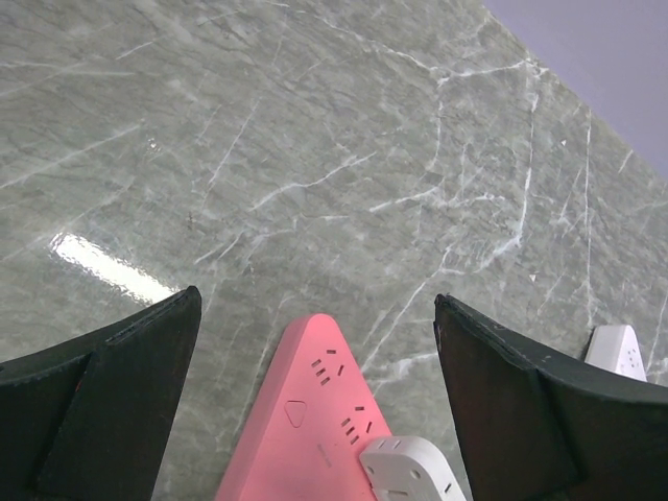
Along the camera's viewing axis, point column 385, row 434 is 27 cm out.
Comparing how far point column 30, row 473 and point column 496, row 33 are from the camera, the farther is point column 496, row 33.
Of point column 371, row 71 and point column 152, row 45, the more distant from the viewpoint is point column 371, row 71.
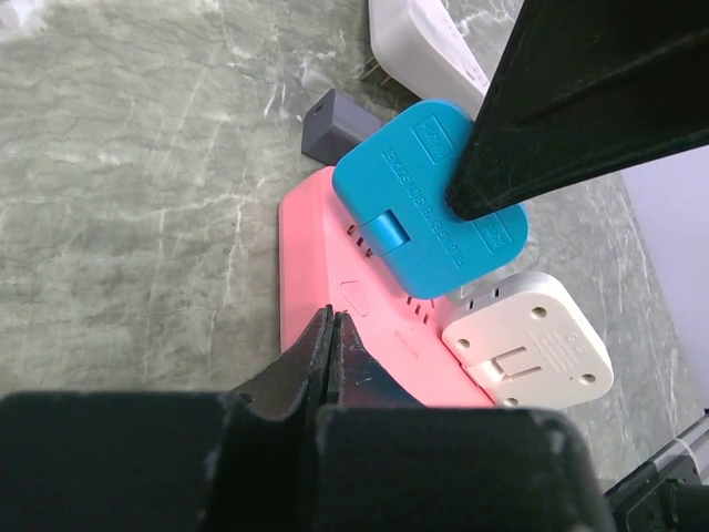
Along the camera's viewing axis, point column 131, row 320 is 15 cm out.
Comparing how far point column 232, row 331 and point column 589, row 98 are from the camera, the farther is point column 232, row 331.
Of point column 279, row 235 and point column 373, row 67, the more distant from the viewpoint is point column 373, row 67.
